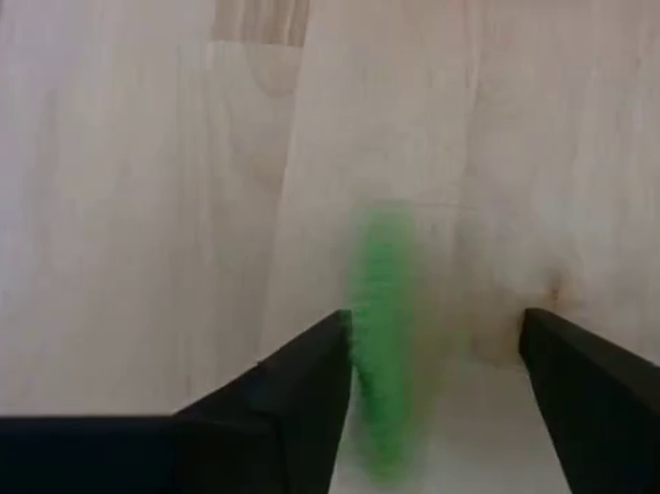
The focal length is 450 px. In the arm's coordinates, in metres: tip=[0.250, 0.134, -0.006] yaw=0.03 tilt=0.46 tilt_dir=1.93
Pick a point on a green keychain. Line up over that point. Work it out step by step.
Green keychain: pixel (385, 298)
Spot straight below the gripper: (439, 328)
Gap right in the image: about -0.012 m
Gap up in the image: about 0.007 m
Image right, in the arm's axes = (cos(yaw), sin(yaw)) = (cos(0.03), sin(0.03)) = (1.000, 0.030)
Image up, in the arm's axes = (-sin(yaw), cos(yaw)) = (-0.030, 1.000)
Move = gap right * image right + gap up * image up = -0.012 * (1.000, 0.030) + 0.007 * (-0.030, 1.000) = (-0.012, 0.007) m
New position = tip + move = (0.250, 0.134) + (-0.012, 0.007) = (0.238, 0.141) m
Length of the move = sqrt((-0.012)^2 + 0.007^2) = 0.014 m
Lined up already (within 0.02 m)? 0.014 < 0.02, so yes
